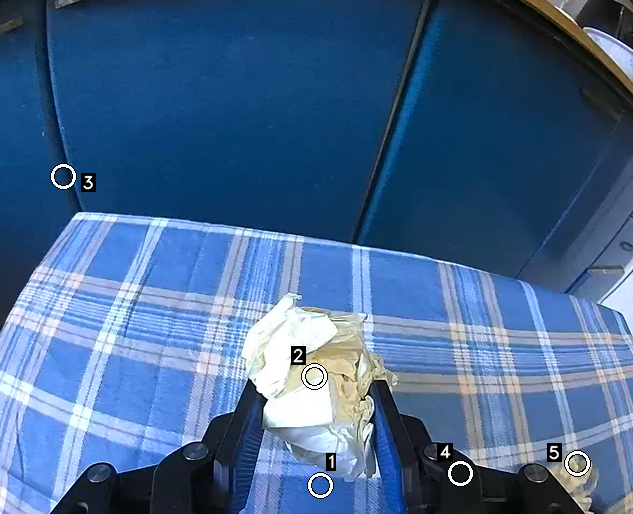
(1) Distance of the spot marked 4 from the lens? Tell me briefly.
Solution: About 6.0 cm from the camera.
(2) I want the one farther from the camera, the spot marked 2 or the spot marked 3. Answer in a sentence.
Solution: The more distant is the spot marked 3.
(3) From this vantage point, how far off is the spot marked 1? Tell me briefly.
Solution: Around 13.0 cm.
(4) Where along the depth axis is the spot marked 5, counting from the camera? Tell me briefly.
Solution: Around 14.0 cm.
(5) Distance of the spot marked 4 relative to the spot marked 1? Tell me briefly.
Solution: roughly 9.7 cm
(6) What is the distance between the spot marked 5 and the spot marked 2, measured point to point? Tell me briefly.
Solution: Just about 20.7 cm.
